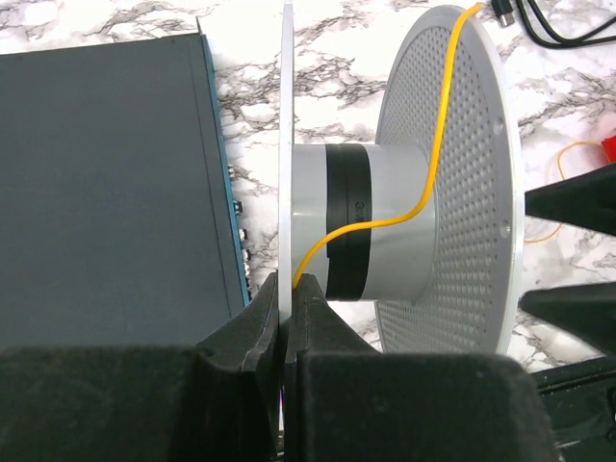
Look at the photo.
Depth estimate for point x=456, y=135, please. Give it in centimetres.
13.7

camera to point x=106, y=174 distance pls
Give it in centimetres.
38.1

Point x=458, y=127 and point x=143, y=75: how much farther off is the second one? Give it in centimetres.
25.4

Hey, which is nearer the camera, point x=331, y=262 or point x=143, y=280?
point x=331, y=262

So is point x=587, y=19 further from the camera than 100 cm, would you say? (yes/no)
No.

